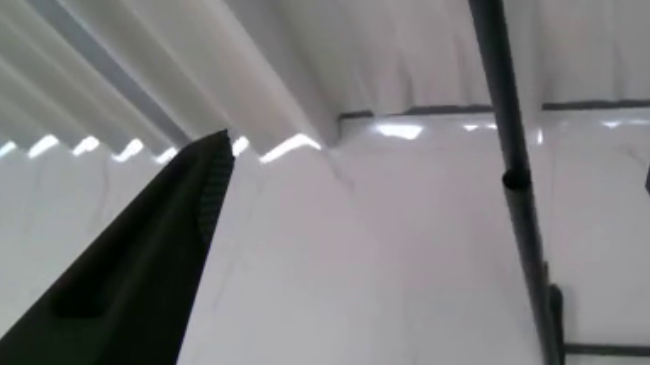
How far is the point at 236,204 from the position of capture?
5.109 feet

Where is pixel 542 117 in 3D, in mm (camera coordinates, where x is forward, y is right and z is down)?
(1333, 549, -162)

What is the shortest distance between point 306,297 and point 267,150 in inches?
18.99

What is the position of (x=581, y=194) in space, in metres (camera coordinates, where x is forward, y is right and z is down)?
(1.201, 0.586, 0.028)

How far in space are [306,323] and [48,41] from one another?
0.932 meters

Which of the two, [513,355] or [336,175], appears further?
[336,175]

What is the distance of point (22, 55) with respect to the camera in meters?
1.509

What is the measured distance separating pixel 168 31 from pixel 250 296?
660mm

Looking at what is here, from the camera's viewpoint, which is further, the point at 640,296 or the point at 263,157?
the point at 263,157

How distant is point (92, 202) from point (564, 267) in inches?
53.75

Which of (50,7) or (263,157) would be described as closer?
(50,7)

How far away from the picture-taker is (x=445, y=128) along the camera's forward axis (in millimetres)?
1449

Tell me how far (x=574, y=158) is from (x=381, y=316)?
586mm

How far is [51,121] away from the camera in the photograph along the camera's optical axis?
1795 mm

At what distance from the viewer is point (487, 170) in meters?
1.326

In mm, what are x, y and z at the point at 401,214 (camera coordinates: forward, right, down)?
(1358, 192, 79)

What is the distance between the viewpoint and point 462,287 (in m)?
1.197

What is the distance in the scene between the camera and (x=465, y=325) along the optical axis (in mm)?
1151

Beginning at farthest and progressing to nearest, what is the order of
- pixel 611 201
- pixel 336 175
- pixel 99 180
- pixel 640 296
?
1. pixel 99 180
2. pixel 336 175
3. pixel 611 201
4. pixel 640 296

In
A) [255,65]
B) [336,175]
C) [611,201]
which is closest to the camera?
[611,201]

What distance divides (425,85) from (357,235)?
429mm

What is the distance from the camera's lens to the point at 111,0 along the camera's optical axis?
1309mm

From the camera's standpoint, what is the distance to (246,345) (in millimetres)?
1325
